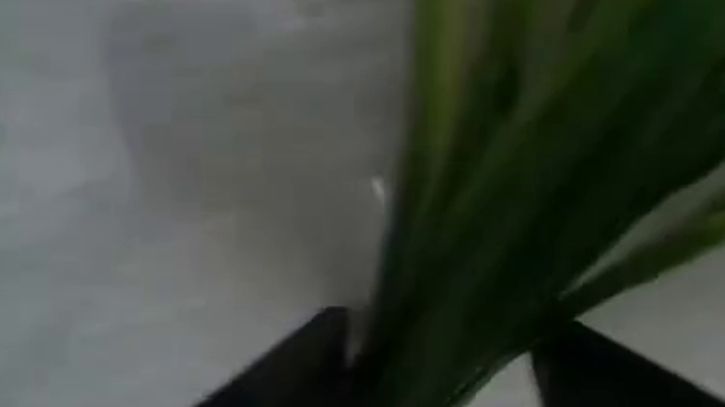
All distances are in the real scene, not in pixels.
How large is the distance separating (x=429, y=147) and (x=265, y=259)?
3.4 cm

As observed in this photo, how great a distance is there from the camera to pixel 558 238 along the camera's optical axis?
9.2 cm

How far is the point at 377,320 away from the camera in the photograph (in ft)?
0.330

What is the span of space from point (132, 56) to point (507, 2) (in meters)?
0.053

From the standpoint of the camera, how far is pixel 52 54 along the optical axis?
0.092 metres

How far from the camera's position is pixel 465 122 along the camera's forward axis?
0.292 ft

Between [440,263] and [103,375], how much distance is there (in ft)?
0.228

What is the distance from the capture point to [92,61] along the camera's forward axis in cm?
9.1

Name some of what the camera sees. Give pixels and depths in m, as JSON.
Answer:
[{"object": "green leafy sprig", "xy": [537, 90], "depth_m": 0.087}]

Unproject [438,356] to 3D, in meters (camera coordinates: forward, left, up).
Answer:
(0.098, -0.012, -0.025)

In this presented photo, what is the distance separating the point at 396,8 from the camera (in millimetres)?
84

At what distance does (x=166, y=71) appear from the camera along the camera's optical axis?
9.1cm

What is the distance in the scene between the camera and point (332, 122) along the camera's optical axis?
91mm

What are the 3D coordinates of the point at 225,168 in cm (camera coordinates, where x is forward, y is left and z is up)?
(9.7, 2.1, 0.5)
